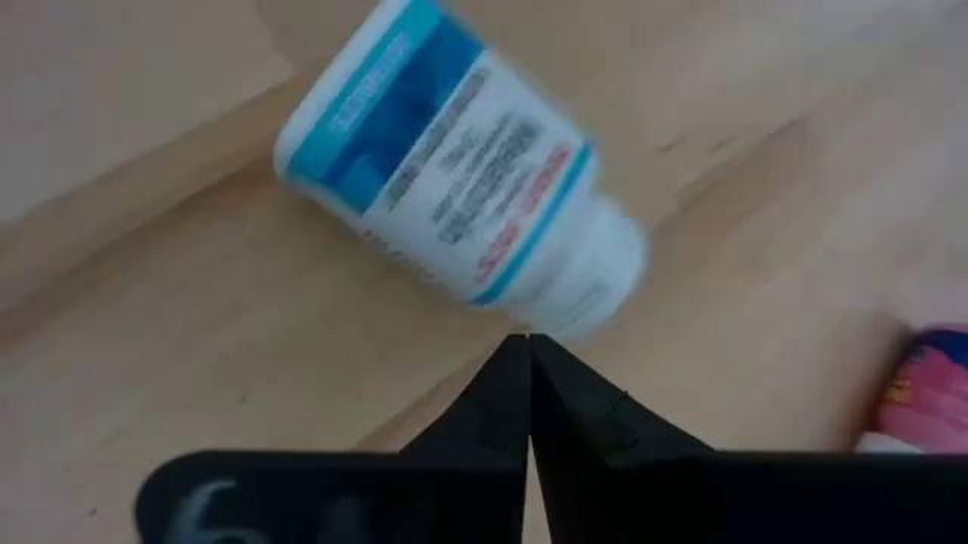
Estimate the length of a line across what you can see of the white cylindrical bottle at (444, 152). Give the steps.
Real size ≈ 8.7 cm
Edge pixels: (328, 65), (630, 292)
Size in the image = √((630 - 328)² + (292 - 65)²) = 378 px
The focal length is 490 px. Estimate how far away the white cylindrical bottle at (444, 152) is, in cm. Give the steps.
Distance = focal length · real size / size in the image = 490 · 8.7 / 378 = 11.3 cm
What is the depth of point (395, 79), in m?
0.099
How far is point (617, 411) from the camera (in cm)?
7.0
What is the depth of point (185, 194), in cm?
12.1
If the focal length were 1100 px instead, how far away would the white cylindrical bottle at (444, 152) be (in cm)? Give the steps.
Distance = focal length · real size / size in the image = 1100 · 8.7 / 378 = 25.3 cm
